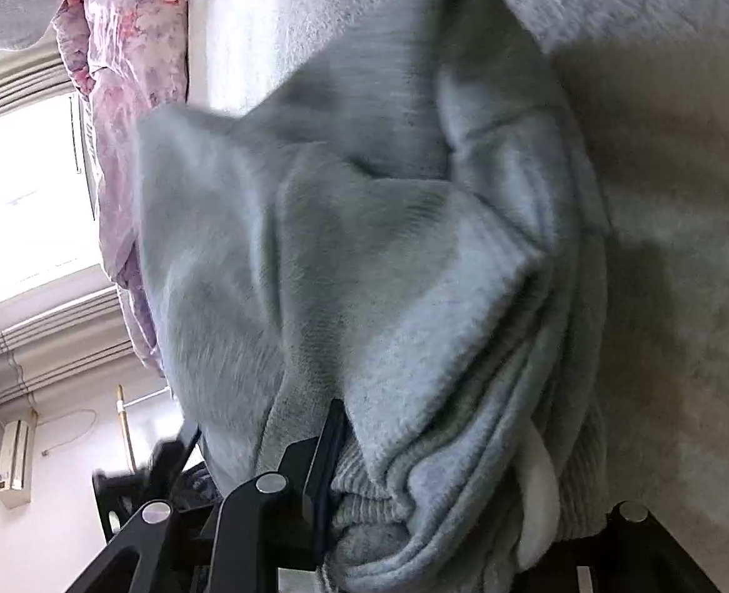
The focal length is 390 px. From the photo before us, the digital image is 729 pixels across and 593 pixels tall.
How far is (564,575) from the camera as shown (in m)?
0.050

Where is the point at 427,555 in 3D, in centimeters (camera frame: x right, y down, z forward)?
(1.1, 5.0, 6.2)

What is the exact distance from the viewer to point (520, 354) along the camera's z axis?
68 mm

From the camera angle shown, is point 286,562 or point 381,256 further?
point 381,256

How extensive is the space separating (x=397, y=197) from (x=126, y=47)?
64.3 cm

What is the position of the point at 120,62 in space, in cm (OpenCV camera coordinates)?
(-40.1, -38.3, 44.5)

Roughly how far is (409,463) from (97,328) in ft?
11.500

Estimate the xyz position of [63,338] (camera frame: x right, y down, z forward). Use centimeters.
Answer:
(-258.6, 31.5, 253.3)

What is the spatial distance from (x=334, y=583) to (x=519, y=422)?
5.7 centimetres

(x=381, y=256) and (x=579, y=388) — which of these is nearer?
(x=579, y=388)

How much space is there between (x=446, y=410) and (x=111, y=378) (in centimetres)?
375.8

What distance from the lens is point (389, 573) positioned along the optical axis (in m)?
0.064

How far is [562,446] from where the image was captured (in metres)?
0.069

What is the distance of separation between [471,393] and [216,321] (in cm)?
9.5

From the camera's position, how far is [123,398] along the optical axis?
98.66 inches

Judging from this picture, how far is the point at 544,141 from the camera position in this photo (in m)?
0.075

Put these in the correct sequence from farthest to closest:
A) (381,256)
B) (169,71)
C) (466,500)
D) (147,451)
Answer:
(147,451)
(169,71)
(381,256)
(466,500)

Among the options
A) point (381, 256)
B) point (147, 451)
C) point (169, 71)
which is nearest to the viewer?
point (381, 256)

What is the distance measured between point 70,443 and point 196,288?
3.429 meters

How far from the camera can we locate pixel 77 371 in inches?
104.83

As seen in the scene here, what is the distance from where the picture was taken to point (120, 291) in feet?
3.953

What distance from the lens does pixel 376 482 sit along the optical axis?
2.97 inches
